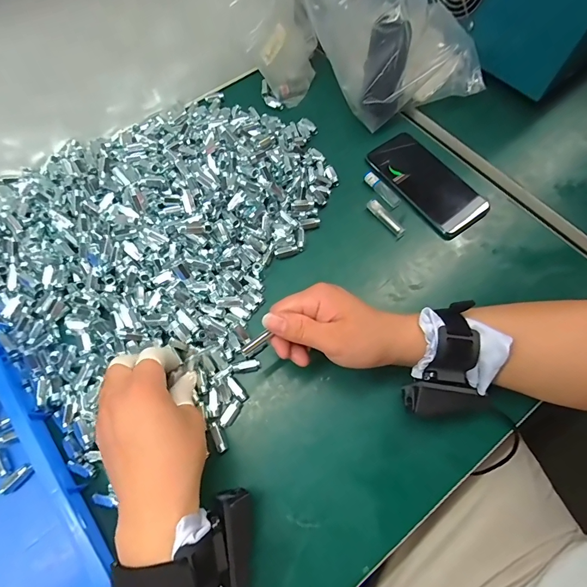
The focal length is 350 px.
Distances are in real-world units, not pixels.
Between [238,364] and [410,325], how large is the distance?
0.173 meters

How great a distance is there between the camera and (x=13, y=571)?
30.5 cm

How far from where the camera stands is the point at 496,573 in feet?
1.302

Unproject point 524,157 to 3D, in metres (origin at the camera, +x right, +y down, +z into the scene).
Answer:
(0.308, -0.182, 0.473)

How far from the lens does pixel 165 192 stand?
0.393 m

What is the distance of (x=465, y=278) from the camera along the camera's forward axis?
0.402 metres

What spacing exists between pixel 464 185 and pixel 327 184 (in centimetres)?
17.1

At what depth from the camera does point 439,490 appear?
318 mm

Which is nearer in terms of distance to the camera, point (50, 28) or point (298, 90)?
point (50, 28)

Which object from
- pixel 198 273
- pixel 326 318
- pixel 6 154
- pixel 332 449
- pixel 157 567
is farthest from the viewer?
pixel 6 154

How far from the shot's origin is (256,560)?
0.977 feet

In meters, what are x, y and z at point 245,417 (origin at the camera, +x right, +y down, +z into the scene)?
(-0.047, 0.122, 0.348)

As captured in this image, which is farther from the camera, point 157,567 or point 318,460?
point 318,460

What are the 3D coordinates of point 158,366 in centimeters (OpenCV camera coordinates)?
(-11.2, 6.1, 29.5)

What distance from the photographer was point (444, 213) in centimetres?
43.1

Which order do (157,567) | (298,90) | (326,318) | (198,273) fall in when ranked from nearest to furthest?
(157,567) < (326,318) < (198,273) < (298,90)

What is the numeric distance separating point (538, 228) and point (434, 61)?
0.251 metres

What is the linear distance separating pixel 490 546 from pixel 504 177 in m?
0.444

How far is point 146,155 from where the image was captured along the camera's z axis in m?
0.411

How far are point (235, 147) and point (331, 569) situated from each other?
44.4cm

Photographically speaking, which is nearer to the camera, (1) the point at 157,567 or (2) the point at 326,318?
(1) the point at 157,567

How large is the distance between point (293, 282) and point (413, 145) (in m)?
0.254

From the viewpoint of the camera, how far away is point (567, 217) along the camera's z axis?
16.75 inches
